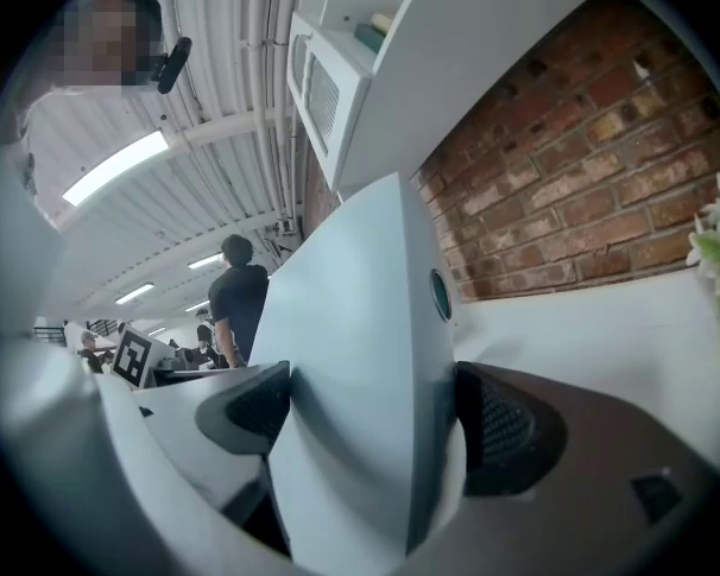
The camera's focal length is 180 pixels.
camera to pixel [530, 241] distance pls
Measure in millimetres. 315 millimetres
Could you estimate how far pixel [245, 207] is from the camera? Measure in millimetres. 2712 millimetres
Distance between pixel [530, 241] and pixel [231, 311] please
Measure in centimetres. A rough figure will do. 144 centimetres
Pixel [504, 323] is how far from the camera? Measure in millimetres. 339 millimetres
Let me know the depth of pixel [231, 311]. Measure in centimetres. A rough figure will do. 101 centimetres
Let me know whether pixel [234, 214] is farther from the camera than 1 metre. yes
